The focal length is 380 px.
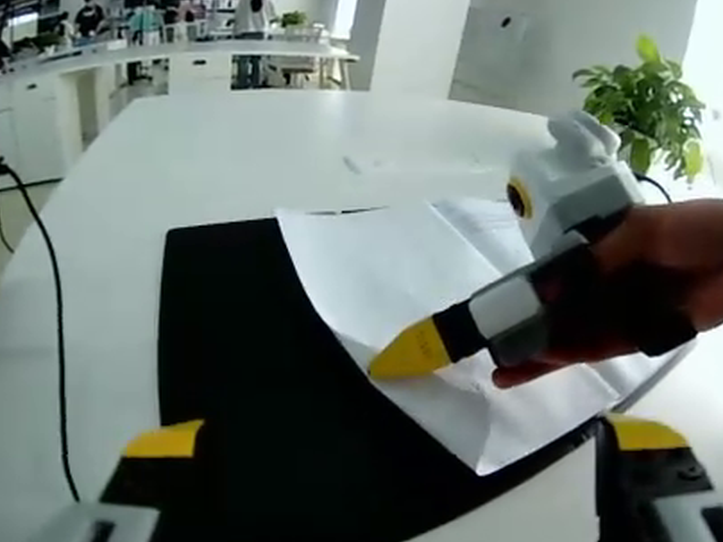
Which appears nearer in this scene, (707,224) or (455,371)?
(707,224)

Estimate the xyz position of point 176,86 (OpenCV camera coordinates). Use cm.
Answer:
(-114.7, -107.7, 188.2)

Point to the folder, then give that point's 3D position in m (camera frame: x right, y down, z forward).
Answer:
(238, 364), at (-0.082, 0.062, 0.238)

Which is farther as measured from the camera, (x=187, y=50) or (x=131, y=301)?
(x=187, y=50)

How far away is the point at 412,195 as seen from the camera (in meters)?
0.474

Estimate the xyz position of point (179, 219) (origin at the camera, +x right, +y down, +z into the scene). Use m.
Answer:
(-0.196, -0.053, 0.369)

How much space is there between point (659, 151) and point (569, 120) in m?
0.777

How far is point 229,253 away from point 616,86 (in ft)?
3.044

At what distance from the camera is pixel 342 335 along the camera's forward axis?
269mm

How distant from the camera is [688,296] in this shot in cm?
13.3

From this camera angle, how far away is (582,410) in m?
0.219

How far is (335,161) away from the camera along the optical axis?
54.0 centimetres

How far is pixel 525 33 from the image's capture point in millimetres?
2566

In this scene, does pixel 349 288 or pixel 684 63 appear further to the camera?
pixel 684 63

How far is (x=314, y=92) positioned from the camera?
3.159ft

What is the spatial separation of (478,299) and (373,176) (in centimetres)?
36.5

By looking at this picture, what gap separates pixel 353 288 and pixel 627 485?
0.866 ft

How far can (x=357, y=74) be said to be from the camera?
2.774 metres
